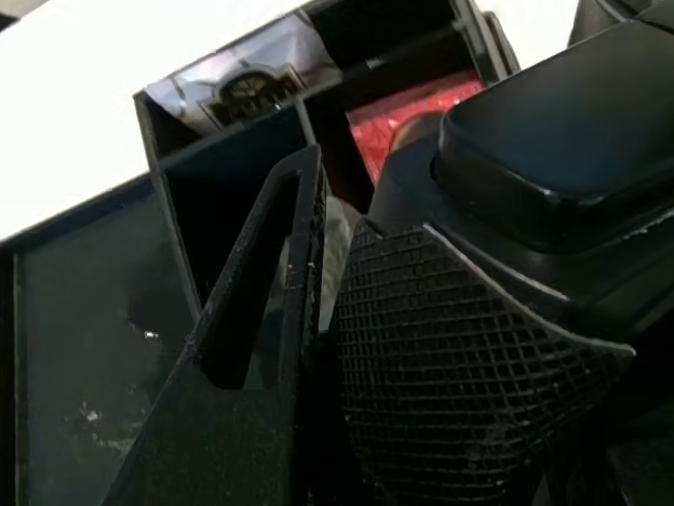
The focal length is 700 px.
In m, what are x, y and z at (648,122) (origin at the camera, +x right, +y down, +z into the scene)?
(0.036, -0.015, 0.078)

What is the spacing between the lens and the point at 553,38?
0.356 meters

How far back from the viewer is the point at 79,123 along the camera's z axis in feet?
1.661

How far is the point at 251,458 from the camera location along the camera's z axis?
8.1 cm

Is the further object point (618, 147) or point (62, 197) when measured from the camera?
point (62, 197)

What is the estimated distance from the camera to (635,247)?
72mm

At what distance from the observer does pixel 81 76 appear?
52.0 cm

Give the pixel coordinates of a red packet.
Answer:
(407,114)

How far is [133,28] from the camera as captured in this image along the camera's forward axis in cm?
50.8

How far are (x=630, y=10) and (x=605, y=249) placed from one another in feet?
0.189

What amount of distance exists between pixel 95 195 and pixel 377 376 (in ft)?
1.395

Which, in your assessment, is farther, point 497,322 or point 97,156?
point 97,156

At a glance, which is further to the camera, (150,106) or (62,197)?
(62,197)

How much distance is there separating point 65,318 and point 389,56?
0.279 metres

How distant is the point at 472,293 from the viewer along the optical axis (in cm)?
7.6

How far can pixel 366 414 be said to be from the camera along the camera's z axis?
0.096 meters

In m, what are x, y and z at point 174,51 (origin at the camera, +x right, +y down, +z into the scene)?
(-0.114, -0.141, 0.484)
